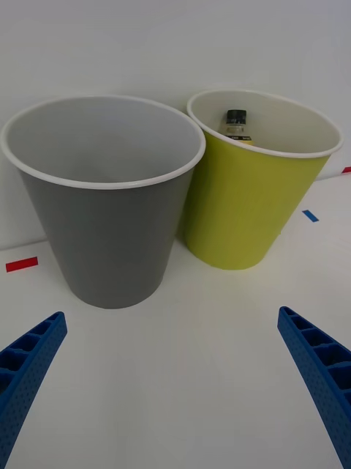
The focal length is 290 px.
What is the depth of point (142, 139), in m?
0.398
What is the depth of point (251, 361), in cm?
37.2
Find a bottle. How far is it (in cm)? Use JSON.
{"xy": [234, 124], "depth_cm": 45.0}
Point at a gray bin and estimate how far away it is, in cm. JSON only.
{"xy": [111, 196], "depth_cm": 24.1}
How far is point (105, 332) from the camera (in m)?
0.381
